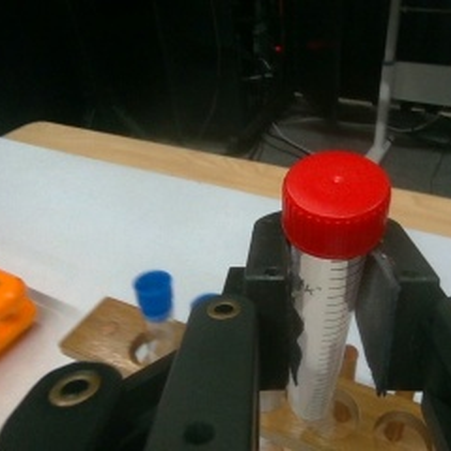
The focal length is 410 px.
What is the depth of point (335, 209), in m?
0.065
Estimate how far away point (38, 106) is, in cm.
142.5
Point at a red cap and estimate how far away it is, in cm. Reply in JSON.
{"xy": [337, 188], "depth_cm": 6.8}
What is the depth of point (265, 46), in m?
2.025
